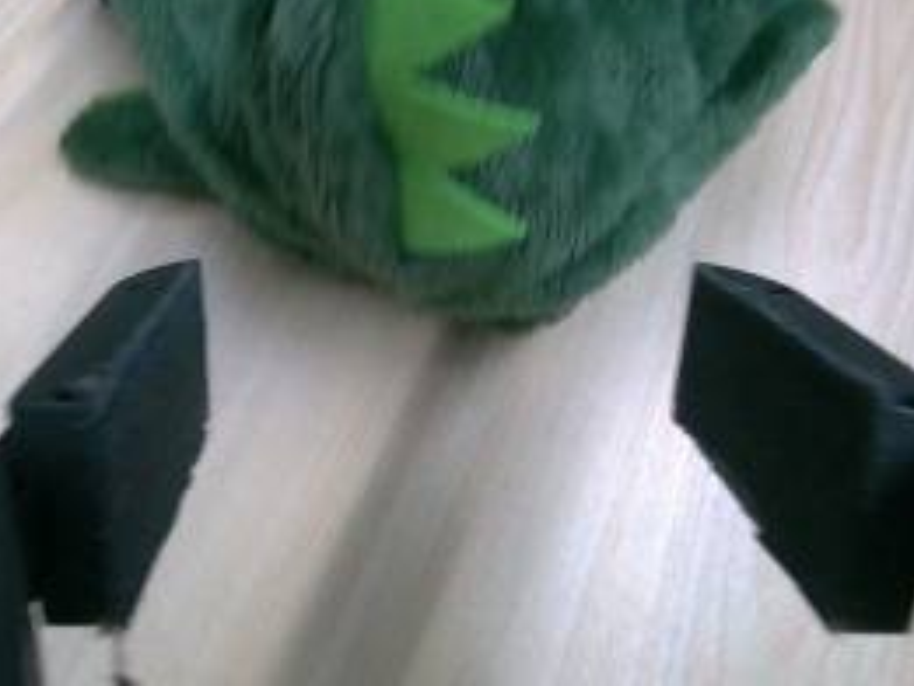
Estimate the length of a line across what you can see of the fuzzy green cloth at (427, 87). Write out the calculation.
Actual size: about 12.7 cm
Edge pixels: (148, 87), (786, 87)
Apparent size = 786 - 148 = 638 px
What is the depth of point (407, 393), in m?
0.165
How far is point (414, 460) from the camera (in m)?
0.159
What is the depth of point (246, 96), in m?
0.140
